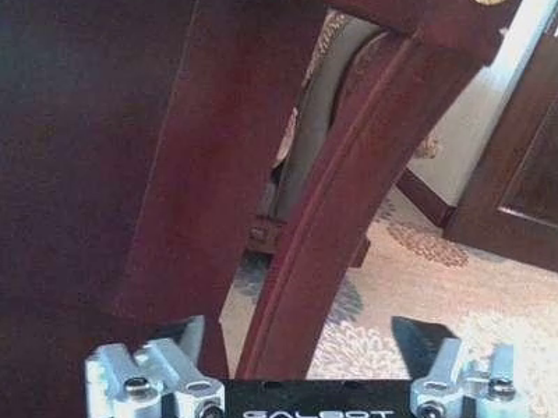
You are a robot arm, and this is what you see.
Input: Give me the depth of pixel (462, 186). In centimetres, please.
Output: About 201.7 cm
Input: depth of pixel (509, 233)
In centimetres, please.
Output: About 202.7 cm
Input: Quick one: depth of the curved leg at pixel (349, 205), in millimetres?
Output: About 493 mm
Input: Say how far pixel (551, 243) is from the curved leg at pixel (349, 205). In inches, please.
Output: About 72.1 in
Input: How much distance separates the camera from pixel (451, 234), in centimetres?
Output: About 202.7 cm
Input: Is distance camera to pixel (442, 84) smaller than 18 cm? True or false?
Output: False
